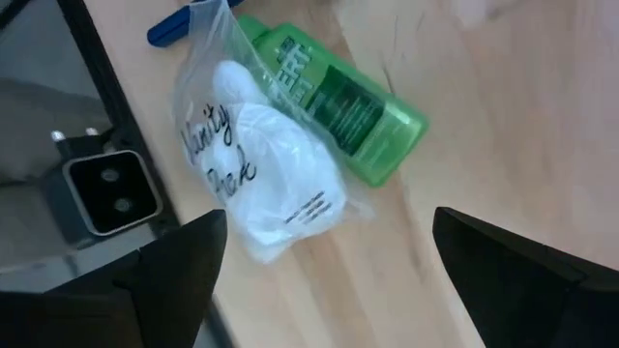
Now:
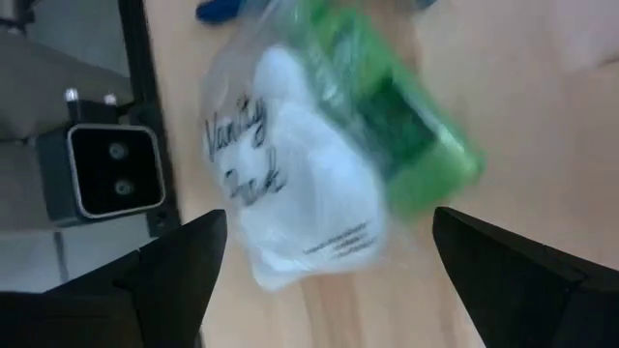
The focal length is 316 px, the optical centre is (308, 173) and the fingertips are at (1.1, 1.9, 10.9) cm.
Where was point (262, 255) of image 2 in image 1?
[252, 235]
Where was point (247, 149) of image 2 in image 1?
[220, 149]
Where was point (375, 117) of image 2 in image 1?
[327, 104]
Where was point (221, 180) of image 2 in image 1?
[205, 179]
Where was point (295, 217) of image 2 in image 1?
[270, 196]
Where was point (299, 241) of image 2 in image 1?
[277, 215]
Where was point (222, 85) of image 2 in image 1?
[188, 98]
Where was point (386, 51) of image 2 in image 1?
[322, 48]
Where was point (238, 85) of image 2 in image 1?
[201, 96]
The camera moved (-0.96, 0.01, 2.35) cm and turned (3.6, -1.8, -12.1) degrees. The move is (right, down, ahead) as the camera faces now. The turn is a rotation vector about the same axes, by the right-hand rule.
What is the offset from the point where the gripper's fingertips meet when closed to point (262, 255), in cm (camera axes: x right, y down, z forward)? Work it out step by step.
Same point in image 1: (252, 235)
Lens distortion: small
Without the rotation = (252, 235) rotated by (-3.6, 1.8, 12.1) degrees = (248, 243)
Shift in x = 248 - 262 = -14 px
Pixels from centre = 248 - 308 = -60 px
Depth = (focal length * move right - pixels from centre * move ahead) / shift = (316 * (-0.96) - (-60) * 2.35) / (-14) = (-303.36 - (-141)) / (-14) = -162.36 / (-14) = 11.6 cm
Right of the camera = (x - centre x) * depth / focal length = (262 - 308) * 11.6 / 316 = -1.7 cm
Down from the camera = (y - centre y) * depth / focal length = (255 - 173) * 11.6 / 316 = 3.0 cm
Offset = (right, down, depth) - fingertips = (-1.7, 3.0, 11.6) - (1.1, 1.9, 10.9) = (-2.8, 1.1, 0.7) cm
Between the fingers? maybe
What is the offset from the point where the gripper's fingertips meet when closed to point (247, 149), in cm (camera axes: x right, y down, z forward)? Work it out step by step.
Same point in image 1: (220, 149)
Lens distortion: small, but the point shifts too little to triangulate reliably
Estimated depth: about 12.1 cm
Right of the camera = (x - centre x) * depth / focal length = (247 - 308) * 12.1 / 316 = -2.3 cm
Down from the camera = (y - centre y) * depth / focal length = (149 - 173) * 12.1 / 316 = -0.9 cm
Offset = (right, down, depth) - fingertips = (-2.3, -0.9, 12.1) - (1.1, 1.9, 10.9) = (-3.4, -2.8, 1.2) cm
Between the fingers? no
